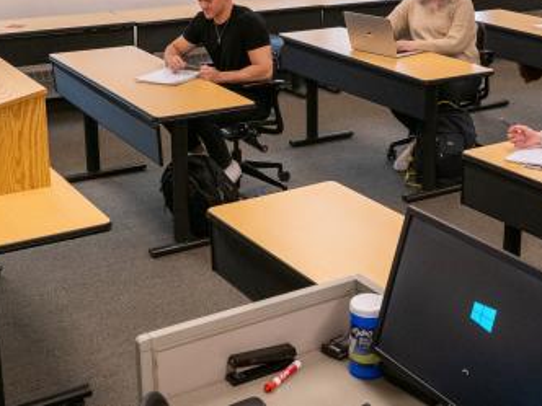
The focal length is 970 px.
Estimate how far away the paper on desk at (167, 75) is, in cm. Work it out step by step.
Edge pixels: (142, 74), (195, 78)
Physical size parallel to the image plane ≈ 24.9 cm
Size in the image = √((195 - 142)² + (78 - 74)²) = 53 px
Distance from the camera = focal length × physical size / size in the image = 970 × 24.9 / 53 = 455.7 cm
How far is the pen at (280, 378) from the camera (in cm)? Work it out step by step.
Edge pixels: (263, 391), (301, 361)
Physical size parallel to the image plane ≈ 9.8 cm
Size in the image = √((301 - 263)² + (391 - 361)²) = 48 px
Distance from the camera = focal length × physical size / size in the image = 970 × 9.8 / 48 = 198.0 cm
